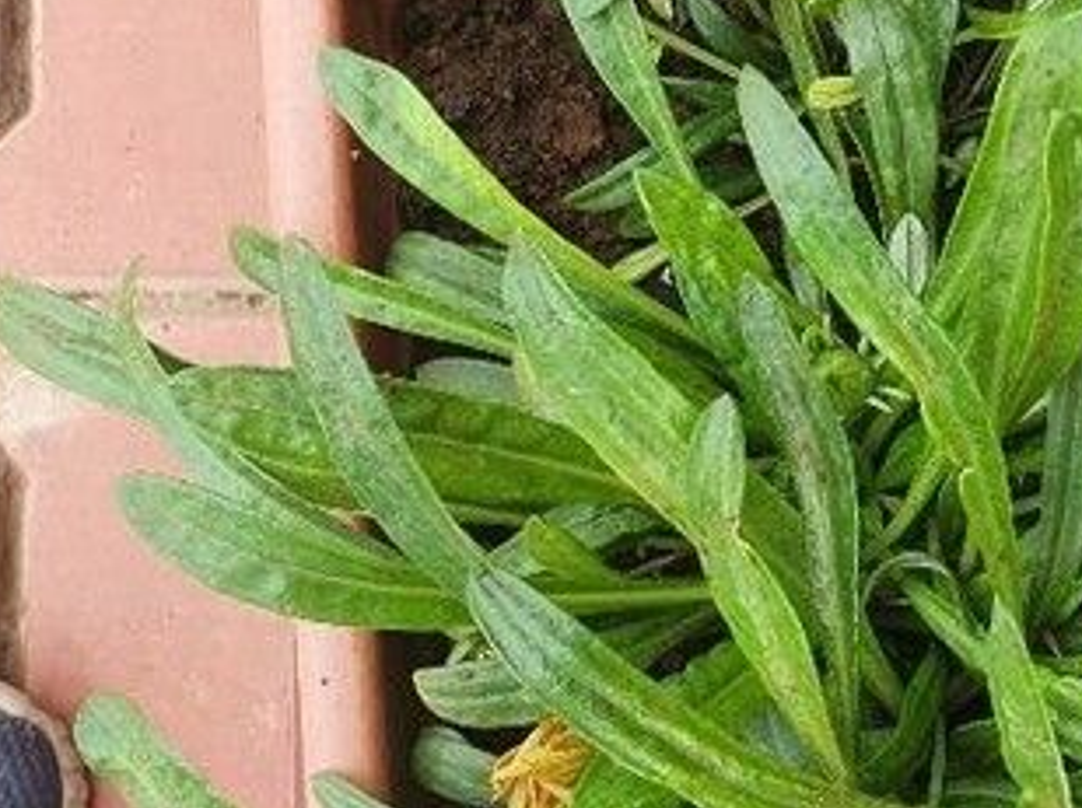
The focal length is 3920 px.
- depth from camera for the long narrow green leaf at (887, 323)
In millimetres, please.
- 728 millimetres
- Estimate depth: the leaf cluster at (919, 697). In millimetres, please.
- 783 millimetres
- Calculate the distance from the leaf cluster at (919, 697) to the long narrow green leaf at (887, 323). In millimetres, please.
- 93 millimetres
